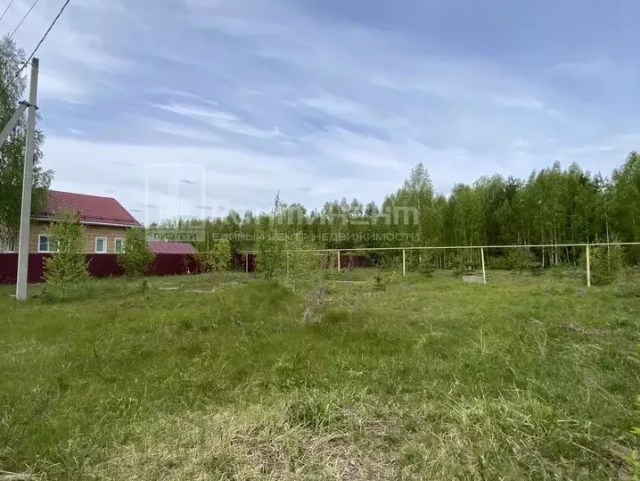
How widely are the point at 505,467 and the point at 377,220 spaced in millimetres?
20712

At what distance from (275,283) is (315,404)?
7.69 meters

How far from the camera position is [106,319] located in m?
7.32

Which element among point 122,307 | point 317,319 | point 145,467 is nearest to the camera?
point 145,467

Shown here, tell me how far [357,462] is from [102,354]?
364cm

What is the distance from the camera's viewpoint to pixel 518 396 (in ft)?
11.0

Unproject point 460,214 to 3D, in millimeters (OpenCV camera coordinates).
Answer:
(5741, -1069, 18823)

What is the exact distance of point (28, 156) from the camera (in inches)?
406

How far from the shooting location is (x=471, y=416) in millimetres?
2968

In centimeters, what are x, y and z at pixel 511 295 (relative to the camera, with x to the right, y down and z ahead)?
(401, 116, 975)

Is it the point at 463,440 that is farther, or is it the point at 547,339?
the point at 547,339

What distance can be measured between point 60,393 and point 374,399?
2.67 metres

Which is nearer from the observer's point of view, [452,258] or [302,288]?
[302,288]

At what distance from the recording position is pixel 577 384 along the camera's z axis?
3.77 metres

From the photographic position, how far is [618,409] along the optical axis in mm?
3091

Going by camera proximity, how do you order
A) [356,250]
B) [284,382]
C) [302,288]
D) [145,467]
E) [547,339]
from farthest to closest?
[356,250]
[302,288]
[547,339]
[284,382]
[145,467]

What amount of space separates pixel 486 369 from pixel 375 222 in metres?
18.7

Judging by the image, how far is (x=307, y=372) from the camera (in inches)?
172

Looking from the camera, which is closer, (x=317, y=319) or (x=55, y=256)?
(x=317, y=319)

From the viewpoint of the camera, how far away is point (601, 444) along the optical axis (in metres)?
2.57

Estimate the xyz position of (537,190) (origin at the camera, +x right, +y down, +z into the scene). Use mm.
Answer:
(8194, -1893, 17425)

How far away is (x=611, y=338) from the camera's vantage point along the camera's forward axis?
535cm

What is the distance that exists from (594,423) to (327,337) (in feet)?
11.4
